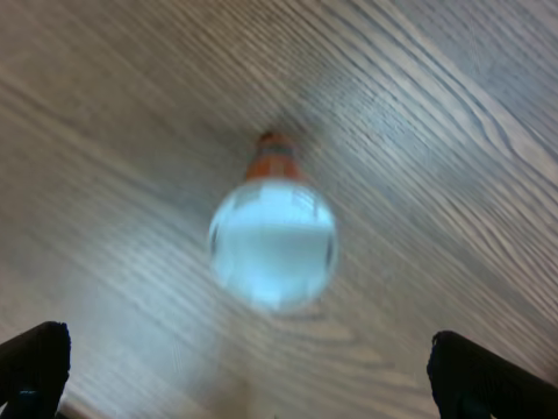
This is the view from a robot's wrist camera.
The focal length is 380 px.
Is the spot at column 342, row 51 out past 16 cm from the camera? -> yes
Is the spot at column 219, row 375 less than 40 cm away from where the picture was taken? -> yes
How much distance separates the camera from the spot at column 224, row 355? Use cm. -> 26.7 cm
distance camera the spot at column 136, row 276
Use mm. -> 249 mm
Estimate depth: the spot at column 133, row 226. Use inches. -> 9.4 in
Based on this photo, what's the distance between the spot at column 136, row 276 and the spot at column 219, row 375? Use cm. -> 9.5 cm
